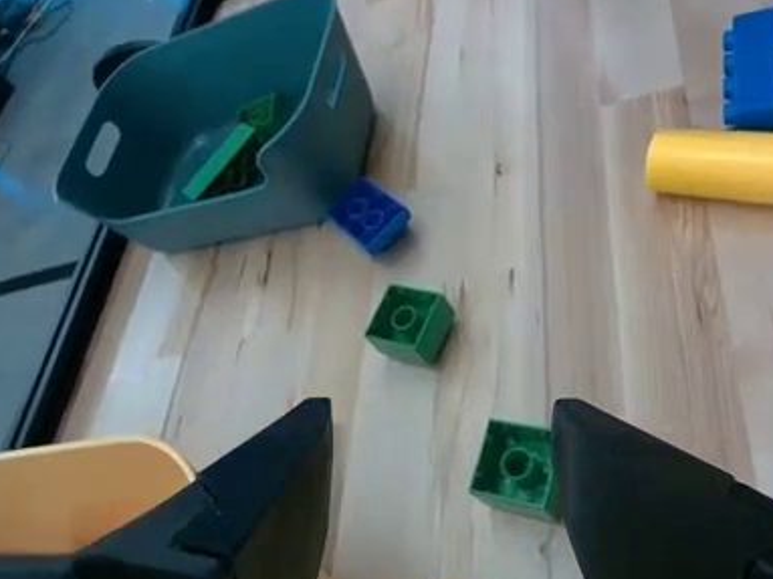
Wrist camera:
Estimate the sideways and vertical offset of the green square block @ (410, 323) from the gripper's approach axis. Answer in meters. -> To center the green square block @ (410, 323) on the tool axis, the gripper moves 0.001 m right and 0.057 m down.
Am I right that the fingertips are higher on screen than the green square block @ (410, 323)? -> No.
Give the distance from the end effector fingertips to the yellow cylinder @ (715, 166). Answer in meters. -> The fingertips are 0.236 m from the yellow cylinder @ (715, 166).
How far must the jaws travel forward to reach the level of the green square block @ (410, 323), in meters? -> 0.202 m from the fingertips.
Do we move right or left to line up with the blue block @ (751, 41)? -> I'd say right.
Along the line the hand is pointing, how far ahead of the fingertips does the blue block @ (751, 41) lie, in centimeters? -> About 23.2 cm.
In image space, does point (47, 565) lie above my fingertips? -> No.
